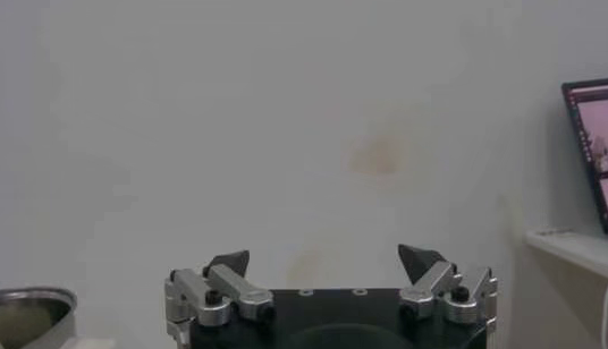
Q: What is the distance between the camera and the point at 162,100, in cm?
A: 63.7
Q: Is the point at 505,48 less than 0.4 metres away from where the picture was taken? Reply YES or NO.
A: NO
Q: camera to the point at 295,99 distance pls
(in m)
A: 0.644
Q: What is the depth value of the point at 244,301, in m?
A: 0.151
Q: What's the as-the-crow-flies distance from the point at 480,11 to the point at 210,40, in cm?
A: 47.4
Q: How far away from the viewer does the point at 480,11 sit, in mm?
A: 646
